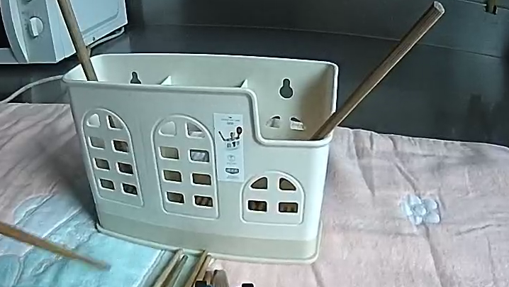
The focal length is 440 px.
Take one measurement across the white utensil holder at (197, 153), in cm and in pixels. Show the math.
True size ≈ 15.3 cm
Edges: (190, 249), (202, 54)
Size in pixels = √((202 - 190)² + (249 - 54)²) = 195 px
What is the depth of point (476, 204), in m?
0.38
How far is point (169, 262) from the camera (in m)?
0.34
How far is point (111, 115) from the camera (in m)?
0.30
